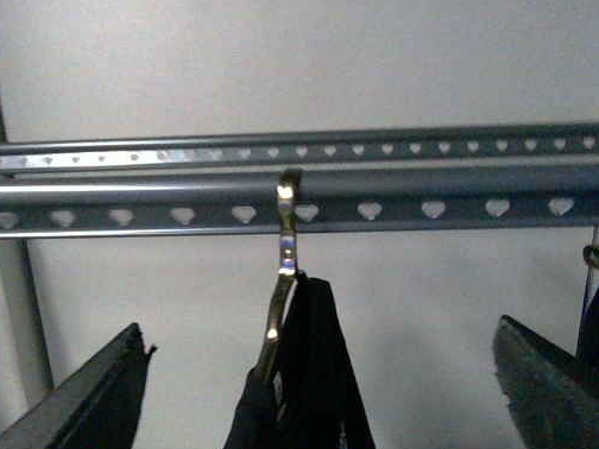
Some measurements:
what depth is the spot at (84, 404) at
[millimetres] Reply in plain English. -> Along the camera's viewing axis, the spot at (84, 404) is 74 mm out.
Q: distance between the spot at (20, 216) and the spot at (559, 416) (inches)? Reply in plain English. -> From the spot at (20, 216) to the spot at (559, 416) it is 16.5 in.
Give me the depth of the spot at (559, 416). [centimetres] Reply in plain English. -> The distance between the lens and the spot at (559, 416) is 8.3 cm.
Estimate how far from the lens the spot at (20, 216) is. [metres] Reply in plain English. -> Looking through the camera, the spot at (20, 216) is about 0.390 m away.
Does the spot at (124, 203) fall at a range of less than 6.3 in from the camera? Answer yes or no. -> no
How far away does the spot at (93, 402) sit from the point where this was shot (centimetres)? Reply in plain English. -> The range from the camera to the spot at (93, 402) is 7.5 cm.
